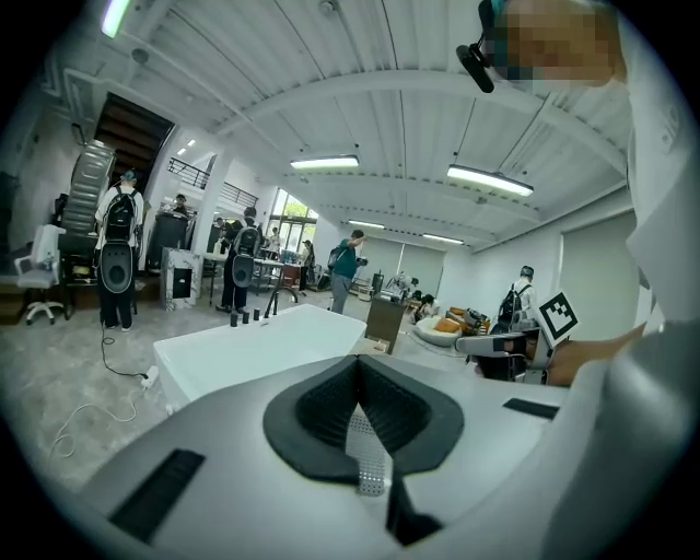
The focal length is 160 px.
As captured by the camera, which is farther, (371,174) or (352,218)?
(352,218)

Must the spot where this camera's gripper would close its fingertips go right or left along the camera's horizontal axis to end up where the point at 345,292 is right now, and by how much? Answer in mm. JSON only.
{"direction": "left", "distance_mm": 140}

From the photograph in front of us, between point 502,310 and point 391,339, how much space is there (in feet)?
5.75

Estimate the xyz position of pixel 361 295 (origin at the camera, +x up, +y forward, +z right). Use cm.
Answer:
(-66.3, 585.2, 29.0)

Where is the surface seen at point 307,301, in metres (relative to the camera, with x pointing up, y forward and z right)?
(-0.603, 4.031, -1.137)

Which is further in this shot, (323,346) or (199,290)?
(199,290)

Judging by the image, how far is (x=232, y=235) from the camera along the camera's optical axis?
2.01 meters

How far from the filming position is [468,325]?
3.20m

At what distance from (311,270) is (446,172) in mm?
3952

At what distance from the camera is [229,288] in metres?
2.15

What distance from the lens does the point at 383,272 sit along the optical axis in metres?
5.37

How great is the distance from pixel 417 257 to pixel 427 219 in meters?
1.27

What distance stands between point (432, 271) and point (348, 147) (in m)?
4.27

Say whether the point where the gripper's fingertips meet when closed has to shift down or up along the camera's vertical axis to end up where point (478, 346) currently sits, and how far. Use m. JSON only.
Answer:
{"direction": "down", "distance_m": 0.048}

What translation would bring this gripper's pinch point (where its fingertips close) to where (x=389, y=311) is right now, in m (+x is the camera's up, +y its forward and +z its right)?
(-0.419, 2.134, 0.500)

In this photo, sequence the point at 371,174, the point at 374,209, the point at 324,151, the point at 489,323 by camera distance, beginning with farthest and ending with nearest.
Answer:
the point at 374,209 > the point at 489,323 > the point at 371,174 > the point at 324,151

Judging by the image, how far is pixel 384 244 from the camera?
17.417 ft

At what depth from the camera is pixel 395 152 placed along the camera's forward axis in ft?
6.90

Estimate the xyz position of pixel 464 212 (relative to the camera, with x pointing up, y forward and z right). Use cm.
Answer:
(152.1, 332.2, 260.5)

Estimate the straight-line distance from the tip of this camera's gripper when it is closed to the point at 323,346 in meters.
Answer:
1.04

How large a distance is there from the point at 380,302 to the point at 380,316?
0.20 meters

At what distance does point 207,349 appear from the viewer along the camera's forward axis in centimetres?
67.4

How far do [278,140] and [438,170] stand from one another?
266.2 cm

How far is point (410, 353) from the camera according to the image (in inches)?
94.31

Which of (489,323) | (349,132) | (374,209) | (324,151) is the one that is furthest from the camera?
(374,209)

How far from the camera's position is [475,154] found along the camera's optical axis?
5.252ft

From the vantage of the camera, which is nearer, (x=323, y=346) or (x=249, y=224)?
(x=323, y=346)
